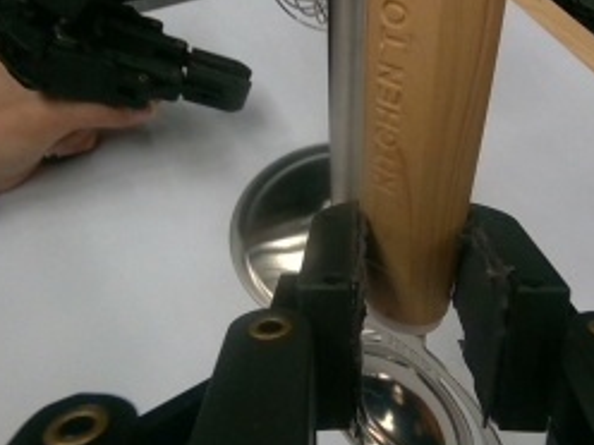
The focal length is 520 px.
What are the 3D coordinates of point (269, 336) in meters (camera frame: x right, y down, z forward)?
(-0.004, 0.015, 0.072)

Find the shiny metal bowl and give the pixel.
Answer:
(427,429)

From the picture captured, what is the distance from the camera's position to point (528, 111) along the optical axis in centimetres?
38.9

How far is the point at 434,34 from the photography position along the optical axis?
74 mm

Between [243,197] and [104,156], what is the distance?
109 millimetres

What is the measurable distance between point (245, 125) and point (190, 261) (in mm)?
118

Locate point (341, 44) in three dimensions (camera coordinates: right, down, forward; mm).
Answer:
(19, -75, 217)

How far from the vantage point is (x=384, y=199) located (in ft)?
0.300

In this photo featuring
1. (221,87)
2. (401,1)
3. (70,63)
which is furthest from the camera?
(221,87)

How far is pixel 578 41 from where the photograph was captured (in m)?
0.451

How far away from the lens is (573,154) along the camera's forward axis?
0.362 meters

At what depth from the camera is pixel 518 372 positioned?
2.93 inches

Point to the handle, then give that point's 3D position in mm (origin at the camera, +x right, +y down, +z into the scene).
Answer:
(432, 118), at (22, -17, 81)

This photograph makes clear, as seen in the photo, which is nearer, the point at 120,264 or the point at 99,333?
the point at 99,333

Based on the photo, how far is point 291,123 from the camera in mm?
396

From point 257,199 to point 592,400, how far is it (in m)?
0.303

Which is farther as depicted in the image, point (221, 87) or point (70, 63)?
point (221, 87)

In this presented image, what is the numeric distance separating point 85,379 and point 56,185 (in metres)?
0.143

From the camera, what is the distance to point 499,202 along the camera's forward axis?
1.127 feet
